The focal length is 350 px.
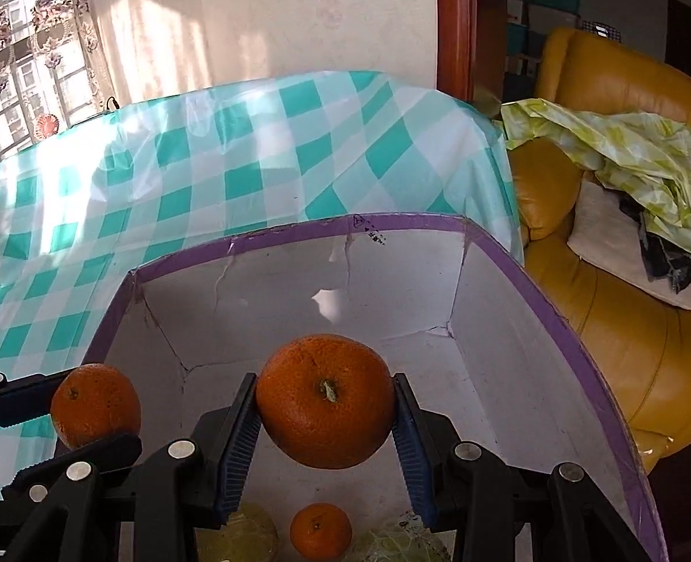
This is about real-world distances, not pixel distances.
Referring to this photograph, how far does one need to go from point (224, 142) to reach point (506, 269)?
472 mm

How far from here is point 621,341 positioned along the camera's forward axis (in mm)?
572

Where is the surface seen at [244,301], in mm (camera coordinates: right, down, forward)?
(-75, 15, 256)

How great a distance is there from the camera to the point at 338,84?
1.615 feet

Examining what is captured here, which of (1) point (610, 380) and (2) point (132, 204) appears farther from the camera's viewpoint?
(1) point (610, 380)

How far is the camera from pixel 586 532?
0.147 feet

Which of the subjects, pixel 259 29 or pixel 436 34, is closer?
pixel 436 34

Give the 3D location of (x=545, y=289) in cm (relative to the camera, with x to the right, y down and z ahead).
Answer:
(42.1, 1.3, 66.0)

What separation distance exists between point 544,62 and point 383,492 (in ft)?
4.487

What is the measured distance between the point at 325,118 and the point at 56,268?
0.480m

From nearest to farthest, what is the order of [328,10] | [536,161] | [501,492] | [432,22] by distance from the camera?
[501,492]
[432,22]
[328,10]
[536,161]

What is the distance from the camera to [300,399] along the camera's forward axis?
9.3cm

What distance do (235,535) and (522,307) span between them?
0.216 m

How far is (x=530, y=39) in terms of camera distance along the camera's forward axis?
258.5 centimetres

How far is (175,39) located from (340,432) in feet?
3.879

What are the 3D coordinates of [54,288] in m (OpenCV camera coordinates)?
(-0.415, 0.005, 0.381)

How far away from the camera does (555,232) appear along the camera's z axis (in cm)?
75.2

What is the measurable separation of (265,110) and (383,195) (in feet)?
0.951

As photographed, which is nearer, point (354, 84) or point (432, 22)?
point (354, 84)

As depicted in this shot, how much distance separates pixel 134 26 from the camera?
2.247 feet

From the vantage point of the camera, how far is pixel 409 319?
0.965 ft

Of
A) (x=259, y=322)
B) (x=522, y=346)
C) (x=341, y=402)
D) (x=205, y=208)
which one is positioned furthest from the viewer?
(x=205, y=208)

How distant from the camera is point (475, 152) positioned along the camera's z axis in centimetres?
25.8
